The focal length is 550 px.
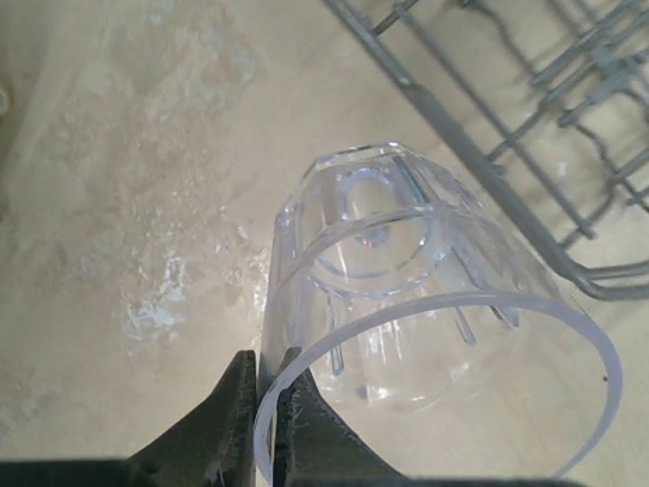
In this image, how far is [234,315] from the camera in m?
0.350

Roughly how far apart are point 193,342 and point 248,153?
129mm

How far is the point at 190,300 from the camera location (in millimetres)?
351

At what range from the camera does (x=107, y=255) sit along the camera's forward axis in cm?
35.1

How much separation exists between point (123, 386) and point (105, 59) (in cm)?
21.4

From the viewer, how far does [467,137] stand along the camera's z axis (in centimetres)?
31.0

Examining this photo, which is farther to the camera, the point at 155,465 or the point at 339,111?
the point at 339,111

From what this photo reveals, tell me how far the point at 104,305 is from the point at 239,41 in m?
0.191

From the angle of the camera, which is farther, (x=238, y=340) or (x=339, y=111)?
(x=238, y=340)

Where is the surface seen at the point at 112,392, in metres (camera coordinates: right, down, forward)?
(-0.148, 0.104, 0.368)

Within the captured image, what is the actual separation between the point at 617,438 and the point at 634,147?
17.8 centimetres

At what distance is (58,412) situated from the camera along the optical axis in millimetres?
375

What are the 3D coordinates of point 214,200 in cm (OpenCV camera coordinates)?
(-6.8, -2.6, 33.8)

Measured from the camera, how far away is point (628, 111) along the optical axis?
30.5 cm

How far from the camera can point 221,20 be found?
320 millimetres

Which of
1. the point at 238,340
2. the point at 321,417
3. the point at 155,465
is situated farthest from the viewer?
the point at 238,340

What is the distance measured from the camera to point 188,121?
331mm

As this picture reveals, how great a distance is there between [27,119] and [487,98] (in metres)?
0.282

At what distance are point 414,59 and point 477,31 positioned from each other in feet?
0.119

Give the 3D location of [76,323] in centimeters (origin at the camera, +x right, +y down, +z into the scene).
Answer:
(-17.0, 5.5, 36.2)

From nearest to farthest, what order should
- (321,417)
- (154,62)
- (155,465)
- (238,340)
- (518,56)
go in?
(155,465) < (321,417) < (518,56) < (154,62) < (238,340)

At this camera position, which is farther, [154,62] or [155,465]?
[154,62]

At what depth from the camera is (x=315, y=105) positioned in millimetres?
323
